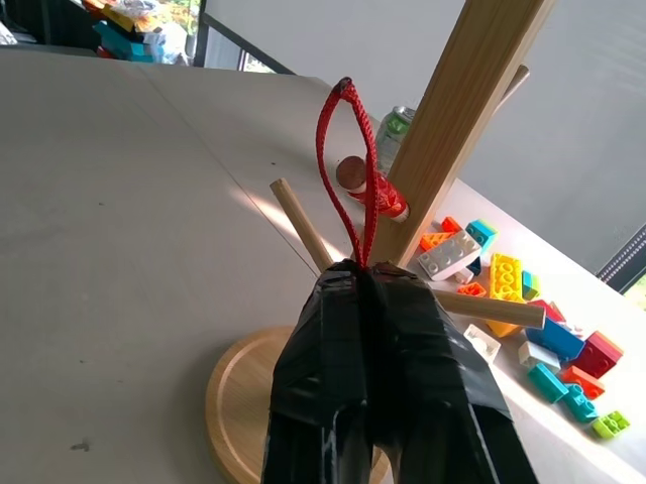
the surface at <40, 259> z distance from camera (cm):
28.3
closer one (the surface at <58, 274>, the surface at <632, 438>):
surface at <58, 274>
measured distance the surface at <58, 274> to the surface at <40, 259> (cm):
1.9
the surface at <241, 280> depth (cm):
33.4
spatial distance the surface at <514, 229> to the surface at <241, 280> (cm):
52.8
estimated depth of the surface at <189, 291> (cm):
30.6
